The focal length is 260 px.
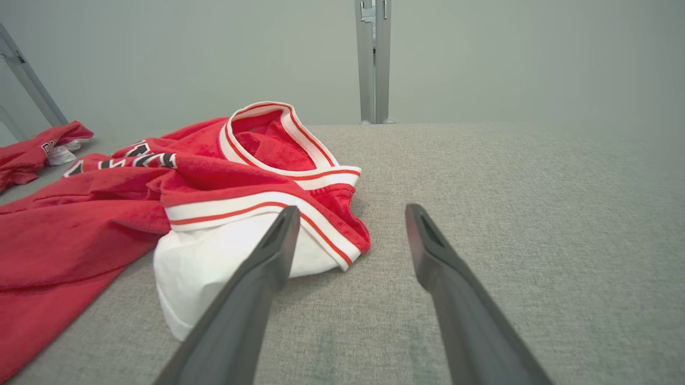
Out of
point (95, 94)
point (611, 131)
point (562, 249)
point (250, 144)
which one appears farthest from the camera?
point (95, 94)

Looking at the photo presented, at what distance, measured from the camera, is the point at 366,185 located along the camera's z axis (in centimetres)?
25.5

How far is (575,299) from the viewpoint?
154 mm

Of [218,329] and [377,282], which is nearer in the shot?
[218,329]

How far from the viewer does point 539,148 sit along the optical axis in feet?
0.971

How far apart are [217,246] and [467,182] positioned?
21.7 centimetres

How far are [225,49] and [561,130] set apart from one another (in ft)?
2.305

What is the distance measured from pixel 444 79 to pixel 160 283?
67.3cm

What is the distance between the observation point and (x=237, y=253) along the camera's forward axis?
0.145 m

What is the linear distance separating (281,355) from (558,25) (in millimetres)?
760

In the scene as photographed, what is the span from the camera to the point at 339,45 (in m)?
0.607

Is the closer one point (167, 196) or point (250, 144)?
point (167, 196)

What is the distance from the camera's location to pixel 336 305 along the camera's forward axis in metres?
0.163

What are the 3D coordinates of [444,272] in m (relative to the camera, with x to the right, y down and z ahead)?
(0.030, 0.023, 0.076)

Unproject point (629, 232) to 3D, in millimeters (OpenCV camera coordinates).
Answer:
(216, 31, 190)

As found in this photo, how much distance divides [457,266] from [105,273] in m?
0.234

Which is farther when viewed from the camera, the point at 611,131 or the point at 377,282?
the point at 611,131

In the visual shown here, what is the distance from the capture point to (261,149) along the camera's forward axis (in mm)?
247

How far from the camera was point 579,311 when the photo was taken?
149mm

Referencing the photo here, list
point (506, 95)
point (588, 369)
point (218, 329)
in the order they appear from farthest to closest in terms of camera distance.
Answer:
point (506, 95) > point (588, 369) > point (218, 329)

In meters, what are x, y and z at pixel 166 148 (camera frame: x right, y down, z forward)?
(-0.155, -0.038, 0.230)

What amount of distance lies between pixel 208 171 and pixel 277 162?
0.064m

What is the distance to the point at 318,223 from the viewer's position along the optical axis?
0.550ft
